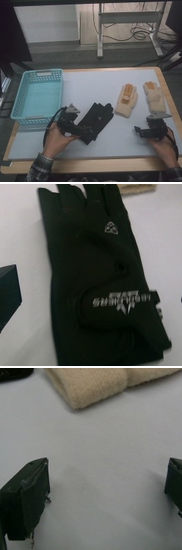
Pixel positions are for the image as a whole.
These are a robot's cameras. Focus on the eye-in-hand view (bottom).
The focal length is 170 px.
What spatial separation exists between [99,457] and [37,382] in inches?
3.93

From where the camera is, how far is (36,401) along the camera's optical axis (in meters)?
0.145

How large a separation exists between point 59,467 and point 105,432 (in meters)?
0.044

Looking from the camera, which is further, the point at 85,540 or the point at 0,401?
the point at 0,401

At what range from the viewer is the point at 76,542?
0.091 m

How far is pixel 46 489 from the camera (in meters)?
0.093

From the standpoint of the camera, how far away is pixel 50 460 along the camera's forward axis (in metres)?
0.116

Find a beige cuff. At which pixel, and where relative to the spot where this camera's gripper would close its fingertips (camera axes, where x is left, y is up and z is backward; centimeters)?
[92, 381], offset (0.9, 7.0, -1.7)

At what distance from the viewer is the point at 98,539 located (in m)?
0.092

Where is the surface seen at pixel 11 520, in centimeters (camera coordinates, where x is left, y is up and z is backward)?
(2.9, -2.2, -6.0)

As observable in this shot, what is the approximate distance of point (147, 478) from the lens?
10.9 centimetres

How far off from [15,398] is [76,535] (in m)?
0.127

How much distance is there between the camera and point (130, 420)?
5.25 inches

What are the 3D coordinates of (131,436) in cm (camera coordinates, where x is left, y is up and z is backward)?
(-3.1, 1.7, -12.5)

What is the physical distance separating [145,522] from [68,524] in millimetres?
45

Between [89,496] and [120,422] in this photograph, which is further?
[120,422]

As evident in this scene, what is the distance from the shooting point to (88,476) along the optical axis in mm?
110

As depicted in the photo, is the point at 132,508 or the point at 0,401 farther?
the point at 0,401
